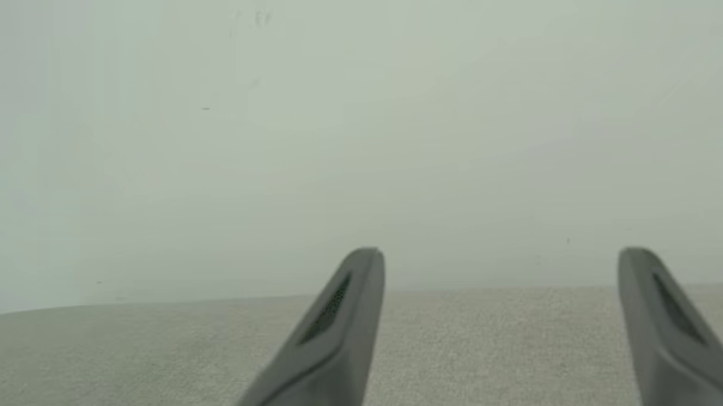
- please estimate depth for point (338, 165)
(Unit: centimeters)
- 71.8 centimeters
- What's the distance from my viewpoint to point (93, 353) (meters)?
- 0.540 meters
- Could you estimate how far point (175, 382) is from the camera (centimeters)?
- 45.8 centimeters
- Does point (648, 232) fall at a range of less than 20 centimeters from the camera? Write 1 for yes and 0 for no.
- 0
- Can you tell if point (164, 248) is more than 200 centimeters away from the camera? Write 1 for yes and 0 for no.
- 0
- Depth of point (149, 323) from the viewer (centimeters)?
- 59.0 centimeters
